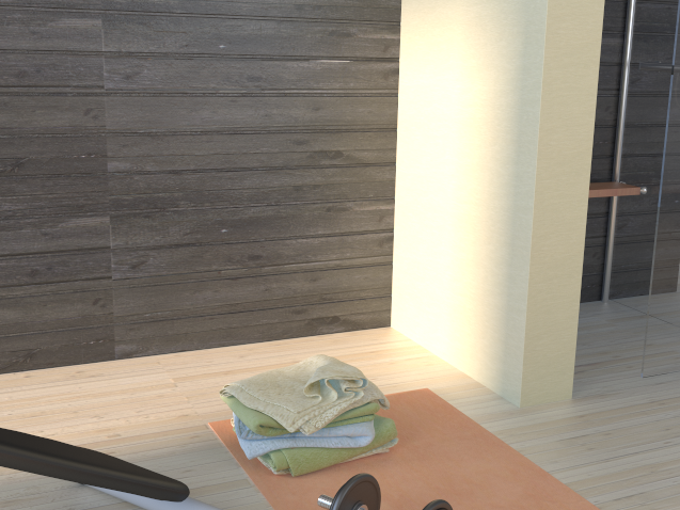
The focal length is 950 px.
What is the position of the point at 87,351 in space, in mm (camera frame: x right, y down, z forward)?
(-835, 321, 3195)

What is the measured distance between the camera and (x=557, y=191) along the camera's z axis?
275 centimetres

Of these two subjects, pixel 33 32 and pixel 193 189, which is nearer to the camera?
pixel 33 32

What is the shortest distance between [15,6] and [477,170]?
1475 millimetres

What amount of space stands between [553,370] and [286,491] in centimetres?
99

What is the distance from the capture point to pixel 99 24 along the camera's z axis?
298 centimetres

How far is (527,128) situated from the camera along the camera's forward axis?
8.93ft

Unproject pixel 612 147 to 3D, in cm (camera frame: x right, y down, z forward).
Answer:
(114, -45, 389)

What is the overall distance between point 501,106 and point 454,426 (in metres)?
0.97

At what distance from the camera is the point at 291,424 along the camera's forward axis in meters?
2.39

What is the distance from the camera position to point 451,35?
3.08 m

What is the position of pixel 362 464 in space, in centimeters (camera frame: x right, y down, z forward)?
(6, 55, 248)

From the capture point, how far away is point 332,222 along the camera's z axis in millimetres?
3453

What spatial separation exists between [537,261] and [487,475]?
684mm

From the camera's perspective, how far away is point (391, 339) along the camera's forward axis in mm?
3495

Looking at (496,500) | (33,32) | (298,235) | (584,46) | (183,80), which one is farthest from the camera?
(298,235)

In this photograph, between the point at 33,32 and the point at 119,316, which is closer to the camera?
the point at 33,32

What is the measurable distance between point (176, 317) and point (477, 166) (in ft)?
3.79

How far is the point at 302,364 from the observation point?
2.74m

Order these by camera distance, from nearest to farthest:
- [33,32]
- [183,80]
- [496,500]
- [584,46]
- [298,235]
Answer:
[496,500], [584,46], [33,32], [183,80], [298,235]

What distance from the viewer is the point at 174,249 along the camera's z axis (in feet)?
10.6

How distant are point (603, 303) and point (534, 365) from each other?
1.29 meters

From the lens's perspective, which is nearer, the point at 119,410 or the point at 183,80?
the point at 119,410
